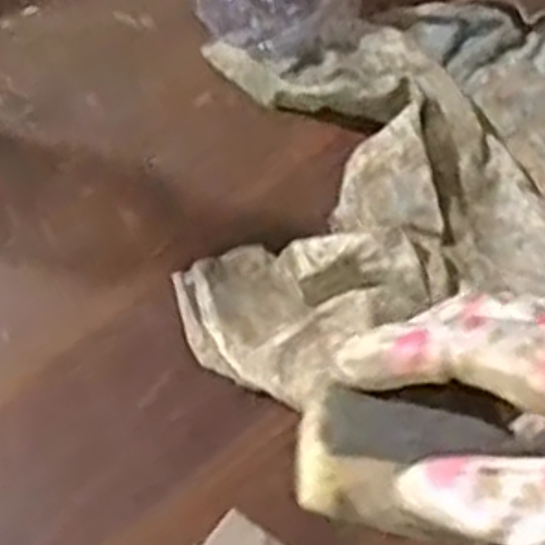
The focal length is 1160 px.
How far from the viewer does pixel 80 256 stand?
20.20 inches

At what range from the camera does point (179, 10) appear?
592mm

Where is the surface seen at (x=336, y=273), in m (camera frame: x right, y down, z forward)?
(0.027, 0.000, 0.498)

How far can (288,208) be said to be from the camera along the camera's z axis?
0.54 meters

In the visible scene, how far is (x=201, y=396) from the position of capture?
0.49 meters

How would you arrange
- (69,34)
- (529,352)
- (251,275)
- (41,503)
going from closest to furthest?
(529,352) < (41,503) < (251,275) < (69,34)

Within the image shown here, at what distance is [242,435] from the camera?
47.8 cm

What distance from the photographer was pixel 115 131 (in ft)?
1.80

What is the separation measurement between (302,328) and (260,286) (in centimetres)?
3.6

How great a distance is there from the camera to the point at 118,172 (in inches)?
21.24

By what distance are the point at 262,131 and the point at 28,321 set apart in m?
0.15

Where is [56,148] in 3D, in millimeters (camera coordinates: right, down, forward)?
(-102, -59, 541)

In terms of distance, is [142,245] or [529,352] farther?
[142,245]

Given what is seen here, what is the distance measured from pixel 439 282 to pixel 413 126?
76 mm

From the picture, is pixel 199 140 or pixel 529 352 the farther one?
pixel 199 140

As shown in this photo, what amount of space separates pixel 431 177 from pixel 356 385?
18.2cm

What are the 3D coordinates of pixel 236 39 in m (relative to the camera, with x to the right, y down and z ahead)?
(-0.018, -0.118, 0.579)

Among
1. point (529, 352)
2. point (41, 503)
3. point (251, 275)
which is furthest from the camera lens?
point (251, 275)

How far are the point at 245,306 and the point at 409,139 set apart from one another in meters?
0.11

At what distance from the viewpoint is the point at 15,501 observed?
46.4cm

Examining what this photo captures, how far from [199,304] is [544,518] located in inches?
8.28

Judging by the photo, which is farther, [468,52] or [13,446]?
[468,52]

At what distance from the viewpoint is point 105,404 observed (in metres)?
0.48
